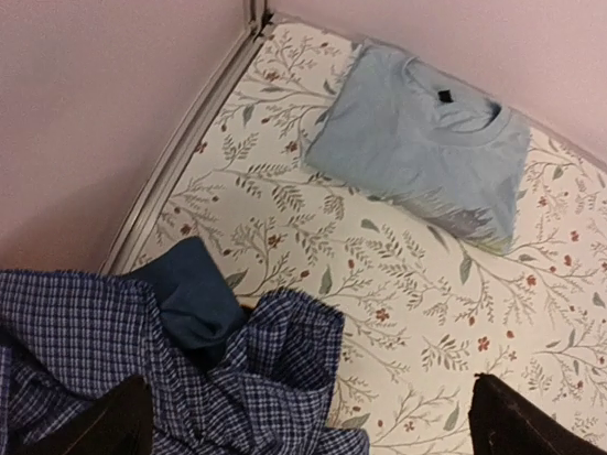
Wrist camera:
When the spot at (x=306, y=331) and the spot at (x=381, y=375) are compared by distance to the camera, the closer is the spot at (x=306, y=331).
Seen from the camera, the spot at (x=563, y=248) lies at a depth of 42.1 centimetres.
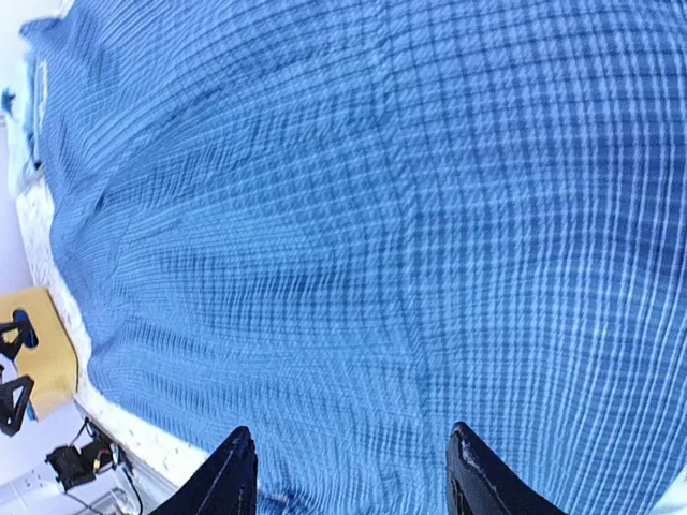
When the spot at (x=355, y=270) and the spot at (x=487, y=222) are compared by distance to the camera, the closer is the spot at (x=487, y=222).
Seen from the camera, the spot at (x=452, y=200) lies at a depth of 13.9 centimetres.
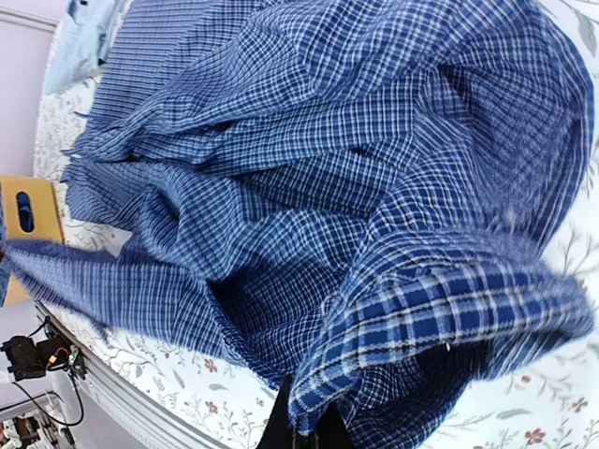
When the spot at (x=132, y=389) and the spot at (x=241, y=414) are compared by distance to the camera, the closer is the spot at (x=241, y=414).
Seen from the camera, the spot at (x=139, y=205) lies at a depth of 32.2 centimetres.
